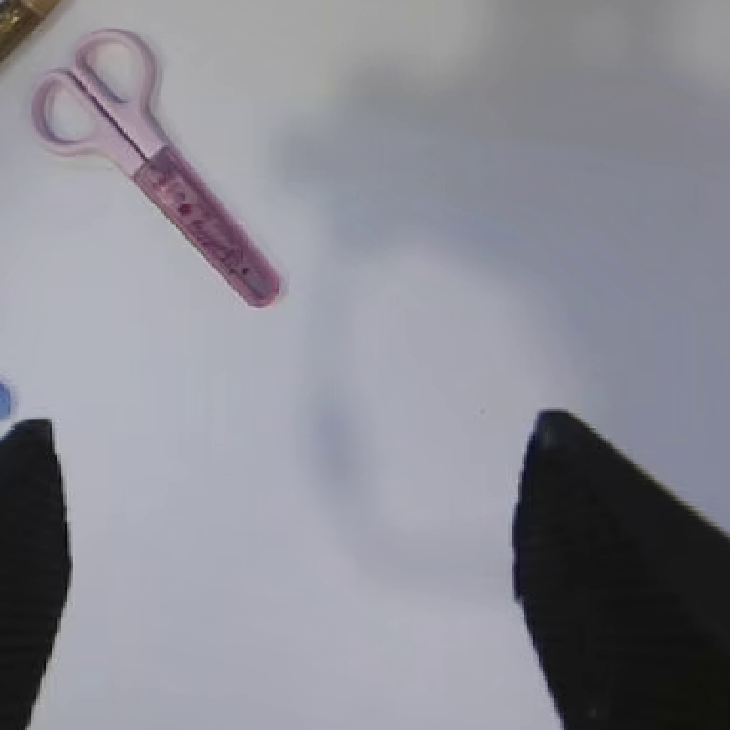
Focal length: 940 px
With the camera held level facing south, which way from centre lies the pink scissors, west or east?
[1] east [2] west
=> [1]
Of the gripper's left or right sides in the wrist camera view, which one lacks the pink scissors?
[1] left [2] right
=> [2]
